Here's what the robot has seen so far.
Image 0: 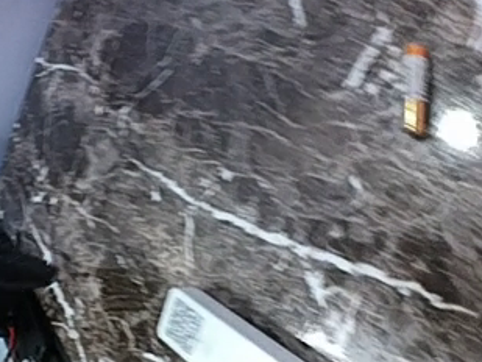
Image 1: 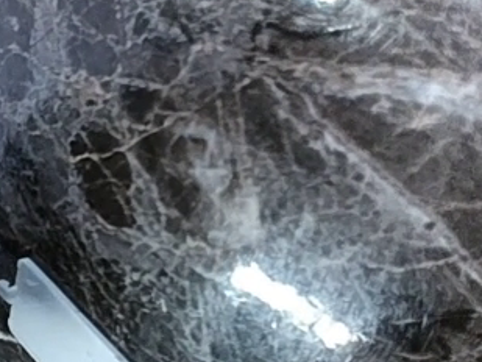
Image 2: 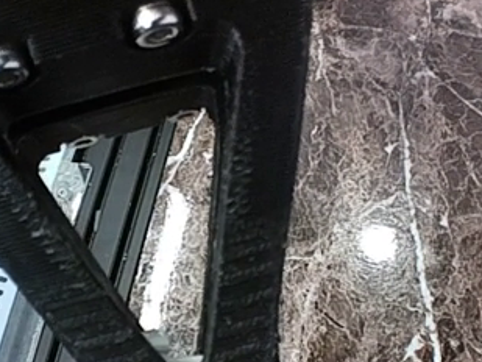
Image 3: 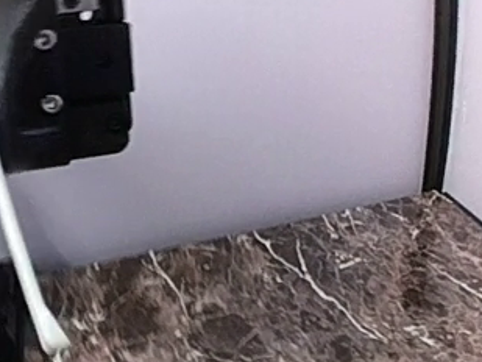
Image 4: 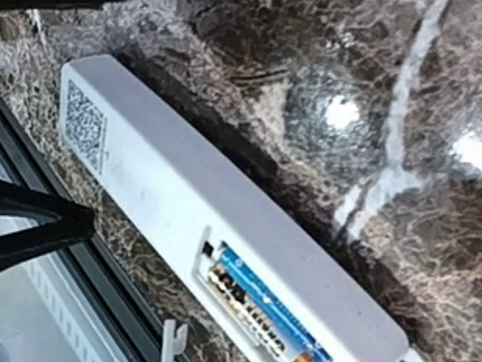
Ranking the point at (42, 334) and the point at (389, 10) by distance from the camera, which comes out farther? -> The point at (42, 334).
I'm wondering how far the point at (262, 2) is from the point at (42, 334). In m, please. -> 0.341 m.
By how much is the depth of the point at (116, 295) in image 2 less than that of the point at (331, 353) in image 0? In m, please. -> 0.185 m.
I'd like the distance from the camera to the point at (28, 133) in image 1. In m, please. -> 0.103 m.
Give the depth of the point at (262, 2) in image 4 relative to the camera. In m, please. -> 0.135 m.
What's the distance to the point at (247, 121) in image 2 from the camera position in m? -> 0.070 m.
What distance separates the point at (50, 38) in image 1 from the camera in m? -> 0.094 m.
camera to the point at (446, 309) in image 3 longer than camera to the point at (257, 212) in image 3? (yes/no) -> No.
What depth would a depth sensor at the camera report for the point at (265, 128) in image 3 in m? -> 0.820 m.
